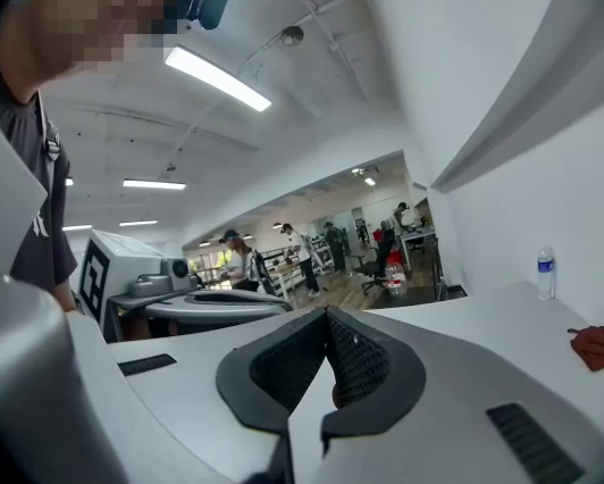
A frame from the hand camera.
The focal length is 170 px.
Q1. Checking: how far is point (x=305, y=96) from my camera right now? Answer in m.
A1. It's about 1.95 m away.

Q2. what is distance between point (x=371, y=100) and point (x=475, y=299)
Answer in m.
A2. approx 2.80 m

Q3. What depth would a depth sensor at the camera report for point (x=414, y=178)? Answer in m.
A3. I'd estimate 1.83 m.

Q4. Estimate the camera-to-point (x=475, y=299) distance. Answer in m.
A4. That's 0.53 m.

